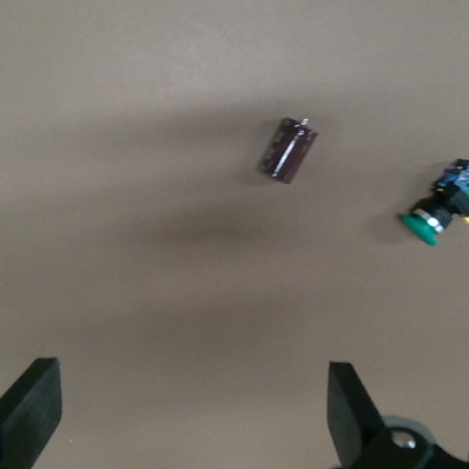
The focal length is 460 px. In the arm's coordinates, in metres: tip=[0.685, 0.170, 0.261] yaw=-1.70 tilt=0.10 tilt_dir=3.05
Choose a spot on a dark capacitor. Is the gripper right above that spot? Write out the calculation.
Dark capacitor: pixel (288, 149)
Spot straight below the gripper: (212, 207)
Error right in the image ≈ 0.065 m
Error up in the image ≈ 0.056 m
Image right, in the arm's axes = (cos(yaw), sin(yaw)) = (cos(-1.70), sin(-1.70)) = (-0.129, -0.992)
Image up, in the arm's axes = (-sin(yaw), cos(yaw)) = (0.992, -0.129)
Move = error right × image right + error up × image up = 0.065 × (-0.129, -0.992) + 0.056 × (0.992, -0.129) = (0.047, -0.072) m
New position = tip + move = (0.685, 0.170) + (0.047, -0.072) = (0.732, 0.098) m
Length of the move = √(0.047² + (-0.072)²) = 0.086 m
Lined up (within 0.02 m)? 0.086 ≥ 0.02, so no
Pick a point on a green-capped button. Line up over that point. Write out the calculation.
Green-capped button: pixel (443, 203)
Spot straight below the gripper: (212, 207)
Error right in the image ≈ 0.205 m
Error up in the image ≈ 0.006 m
Image right, in the arm's axes = (cos(yaw), sin(yaw)) = (cos(-1.70), sin(-1.70)) = (-0.129, -0.992)
Image up, in the arm's axes = (-sin(yaw), cos(yaw)) = (0.992, -0.129)
Move = error right × image right + error up × image up = 0.205 × (-0.129, -0.992) + 0.006 × (0.992, -0.129) = (-0.020, -0.204) m
New position = tip + move = (0.685, 0.170) + (-0.020, -0.204) = (0.665, -0.034) m
Length of the move = √((-0.020)² + (-0.204)²) = 0.205 m
Already lined up (within 0.02 m)? 0.205 ≥ 0.02, so no
